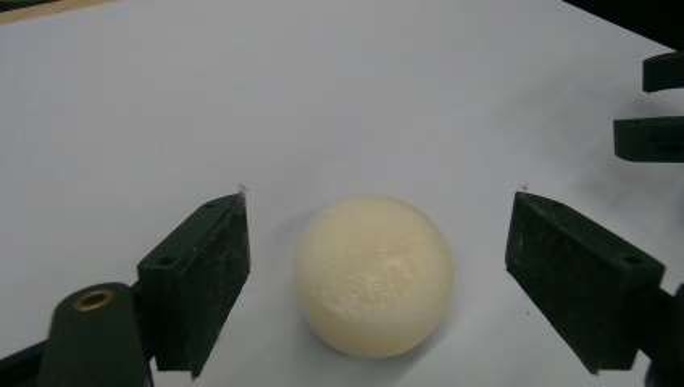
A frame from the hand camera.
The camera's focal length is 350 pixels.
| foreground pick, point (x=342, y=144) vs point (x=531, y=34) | point (x=342, y=144) |
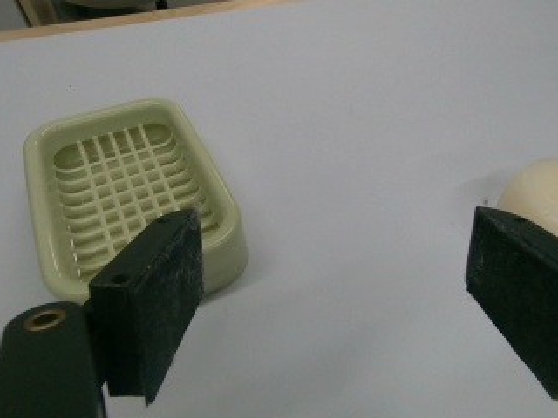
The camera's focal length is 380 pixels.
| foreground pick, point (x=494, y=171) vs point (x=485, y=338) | point (x=485, y=338) |
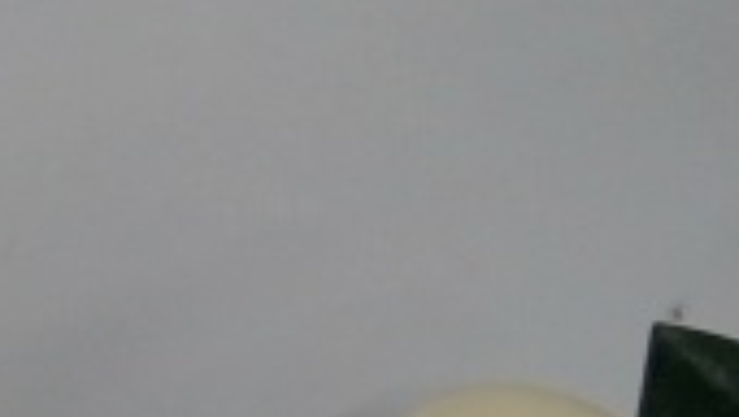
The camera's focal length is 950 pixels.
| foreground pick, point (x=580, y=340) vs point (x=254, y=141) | point (x=580, y=340) |
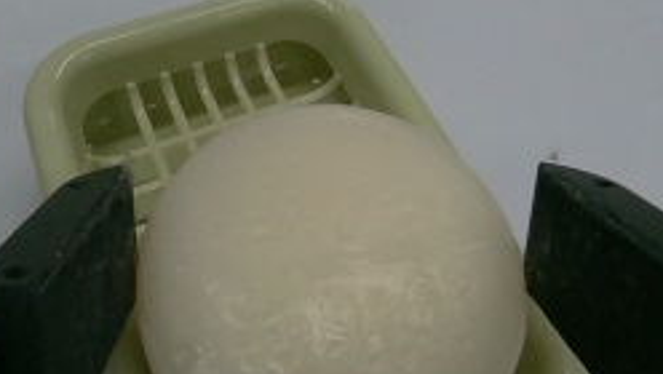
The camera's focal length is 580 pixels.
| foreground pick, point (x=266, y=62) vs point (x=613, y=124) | point (x=266, y=62) |
